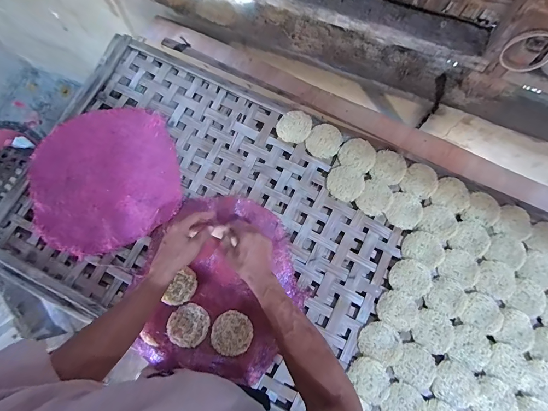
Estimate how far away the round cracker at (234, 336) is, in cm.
60.6
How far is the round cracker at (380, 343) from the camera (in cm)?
61.2
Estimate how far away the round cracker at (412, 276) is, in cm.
64.3
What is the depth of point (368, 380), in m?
0.59
